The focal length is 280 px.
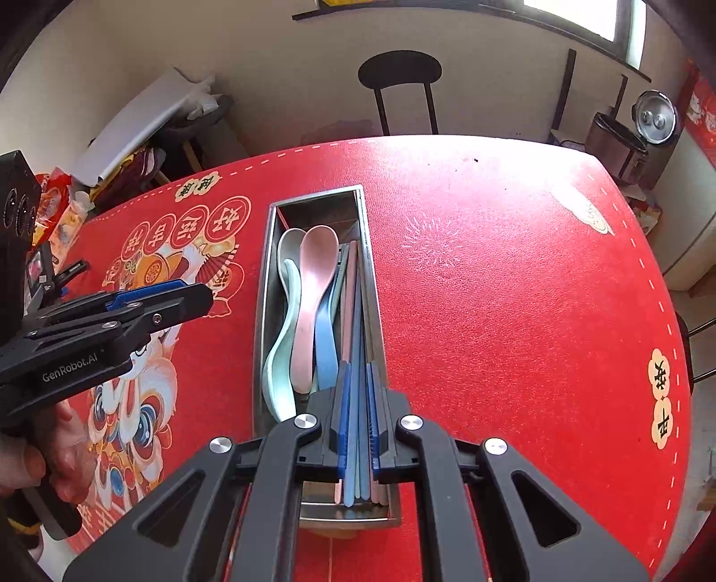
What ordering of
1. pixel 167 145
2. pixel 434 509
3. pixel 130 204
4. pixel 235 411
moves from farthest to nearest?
pixel 167 145, pixel 130 204, pixel 235 411, pixel 434 509

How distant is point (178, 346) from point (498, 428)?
321 mm

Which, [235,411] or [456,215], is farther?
[456,215]

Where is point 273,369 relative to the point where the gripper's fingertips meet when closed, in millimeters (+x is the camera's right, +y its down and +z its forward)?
(-62, 16, 65)

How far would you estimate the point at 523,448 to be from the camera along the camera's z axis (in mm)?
166

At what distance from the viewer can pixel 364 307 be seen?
227mm

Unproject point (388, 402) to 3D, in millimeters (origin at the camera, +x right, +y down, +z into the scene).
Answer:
(12, 38, 94)

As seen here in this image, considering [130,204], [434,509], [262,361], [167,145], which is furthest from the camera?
[167,145]

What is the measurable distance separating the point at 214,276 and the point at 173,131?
2.619 ft

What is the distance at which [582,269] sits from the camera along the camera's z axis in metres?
0.22

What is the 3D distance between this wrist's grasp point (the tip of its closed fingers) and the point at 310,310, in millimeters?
104

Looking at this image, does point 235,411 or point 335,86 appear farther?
point 335,86

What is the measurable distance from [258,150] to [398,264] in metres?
1.15

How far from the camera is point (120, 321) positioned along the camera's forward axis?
0.09 meters

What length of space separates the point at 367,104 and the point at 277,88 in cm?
36.6

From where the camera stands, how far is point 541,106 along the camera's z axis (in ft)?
2.50

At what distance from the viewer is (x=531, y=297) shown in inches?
8.72

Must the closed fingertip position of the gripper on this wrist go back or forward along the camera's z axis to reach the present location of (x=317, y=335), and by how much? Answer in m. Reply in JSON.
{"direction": "forward", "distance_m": 0.084}

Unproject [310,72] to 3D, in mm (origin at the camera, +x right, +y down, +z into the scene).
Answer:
(-169, -842, 765)

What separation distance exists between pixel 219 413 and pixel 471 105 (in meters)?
1.25

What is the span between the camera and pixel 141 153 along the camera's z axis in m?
0.58

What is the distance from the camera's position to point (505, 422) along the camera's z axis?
0.589 ft

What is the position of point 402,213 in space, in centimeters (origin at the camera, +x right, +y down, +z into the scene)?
(5.0, -9.2, 28.7)

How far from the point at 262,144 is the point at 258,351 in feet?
3.87

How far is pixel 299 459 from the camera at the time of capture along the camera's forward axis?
0.224 feet

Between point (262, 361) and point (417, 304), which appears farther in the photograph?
point (417, 304)

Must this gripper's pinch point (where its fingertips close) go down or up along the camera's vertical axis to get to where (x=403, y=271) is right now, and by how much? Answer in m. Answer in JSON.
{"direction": "up", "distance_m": 0.061}
